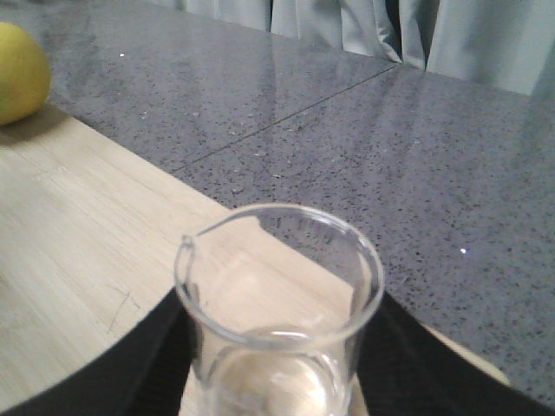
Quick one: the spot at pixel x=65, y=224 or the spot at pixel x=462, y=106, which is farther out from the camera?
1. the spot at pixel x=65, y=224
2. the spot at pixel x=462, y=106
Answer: 2
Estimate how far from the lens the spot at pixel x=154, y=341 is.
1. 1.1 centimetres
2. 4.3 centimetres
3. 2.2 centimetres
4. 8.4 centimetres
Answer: 4
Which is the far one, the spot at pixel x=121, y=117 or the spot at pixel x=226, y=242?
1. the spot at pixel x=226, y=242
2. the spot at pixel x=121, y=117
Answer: 2
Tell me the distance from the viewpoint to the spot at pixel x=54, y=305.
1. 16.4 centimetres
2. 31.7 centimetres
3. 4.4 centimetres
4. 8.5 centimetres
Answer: 1
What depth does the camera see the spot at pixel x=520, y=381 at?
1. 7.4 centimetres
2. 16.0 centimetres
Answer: 2
